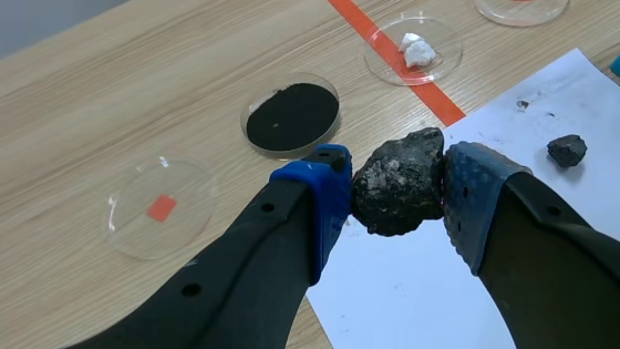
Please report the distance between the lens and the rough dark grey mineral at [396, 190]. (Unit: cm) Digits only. 12.9
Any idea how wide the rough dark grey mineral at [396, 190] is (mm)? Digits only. 26
